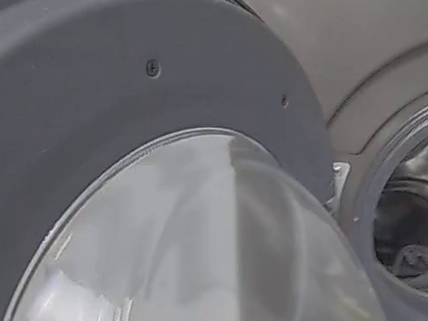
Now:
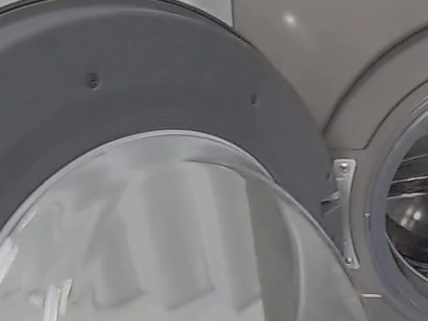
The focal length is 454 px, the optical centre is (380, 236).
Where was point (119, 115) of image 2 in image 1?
[173, 108]
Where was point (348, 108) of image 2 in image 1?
[348, 112]
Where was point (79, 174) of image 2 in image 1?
[136, 170]
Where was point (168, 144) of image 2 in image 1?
[218, 143]
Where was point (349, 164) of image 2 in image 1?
[343, 168]
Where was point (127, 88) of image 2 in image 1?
[184, 80]
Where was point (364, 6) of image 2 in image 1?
[378, 13]
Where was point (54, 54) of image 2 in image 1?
[121, 33]
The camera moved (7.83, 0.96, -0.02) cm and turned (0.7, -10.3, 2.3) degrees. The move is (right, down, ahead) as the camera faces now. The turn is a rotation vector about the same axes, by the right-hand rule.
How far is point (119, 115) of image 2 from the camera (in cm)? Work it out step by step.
In image 1: (173, 108)
Lens distortion: too large to triangulate
Depth ~ 22.5 cm
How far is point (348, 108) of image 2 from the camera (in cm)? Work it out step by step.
In image 1: (348, 112)
Lens distortion: small
Corrected for the turn = (348, 112) rotated by (-0.7, 10.3, -2.3) degrees = (425, 117)
Parallax in x = 425 - 348 = 77 px
Pixels from centre = 425 - 380 = 45 px
Depth = (focal length * move right - pixels from centre * move ahead) / parallax = (454 * 7.83 - 45 * (-0.02)) / 77 = (3554.82 - (-0.9)) / 77 = 3555.72 / 77 = 46.2 cm
